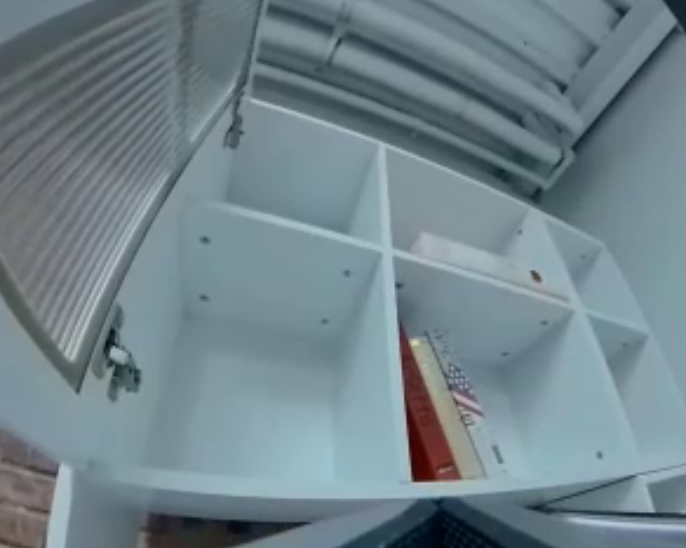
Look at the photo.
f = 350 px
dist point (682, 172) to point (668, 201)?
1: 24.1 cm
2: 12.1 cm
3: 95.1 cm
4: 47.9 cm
2
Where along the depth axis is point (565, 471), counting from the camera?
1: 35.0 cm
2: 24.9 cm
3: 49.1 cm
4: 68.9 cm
3
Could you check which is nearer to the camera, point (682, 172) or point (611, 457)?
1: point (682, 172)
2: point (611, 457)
2
